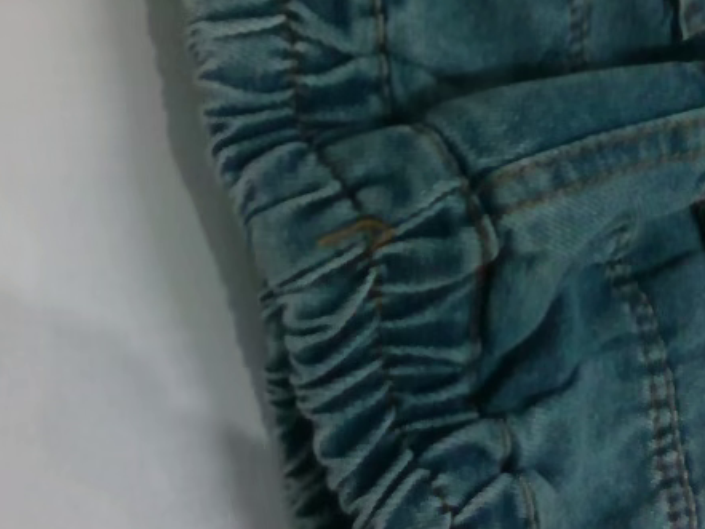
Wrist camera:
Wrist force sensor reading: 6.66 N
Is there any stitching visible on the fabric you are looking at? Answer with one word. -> Yes
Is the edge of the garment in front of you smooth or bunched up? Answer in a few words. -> Bunched up
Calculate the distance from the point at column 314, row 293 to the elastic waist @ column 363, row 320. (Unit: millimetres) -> 12
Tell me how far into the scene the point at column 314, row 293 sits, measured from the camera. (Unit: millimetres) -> 187
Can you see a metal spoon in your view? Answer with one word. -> No
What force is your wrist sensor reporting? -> My wrist force sensor is reporting 6.66 N.
